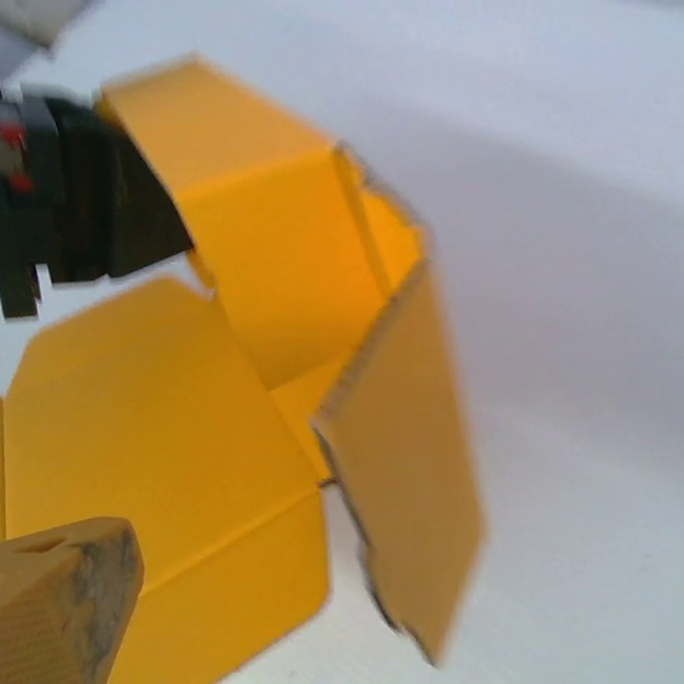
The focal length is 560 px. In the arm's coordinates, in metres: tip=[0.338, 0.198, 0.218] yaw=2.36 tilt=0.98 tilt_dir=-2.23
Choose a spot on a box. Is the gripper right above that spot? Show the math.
Box: pixel (307, 274)
Going straight down, the gripper lands at: (496, 615)
Error right in the image ≈ -0.023 m
Error up in the image ≈ 0.059 m
Image right, in the arm's axes = (cos(yaw), sin(yaw)) = (cos(2.36), sin(2.36)) = (-0.710, 0.704)
Image up, in the arm's axes = (-sin(yaw), cos(yaw)) = (-0.704, -0.710)
Move = error right * image right + error up * image up = -0.023 * (-0.710, 0.704) + 0.059 * (-0.704, -0.710) = (-0.025, -0.058) m
Target = tip + move = (0.338, 0.198) + (-0.025, -0.058) = (0.313, 0.140) m
Distance to move = sqrt((-0.025)^2 + (-0.058)^2) = 0.063 m
Lined up (within 0.02 m)? 0.063 >= 0.02, so no
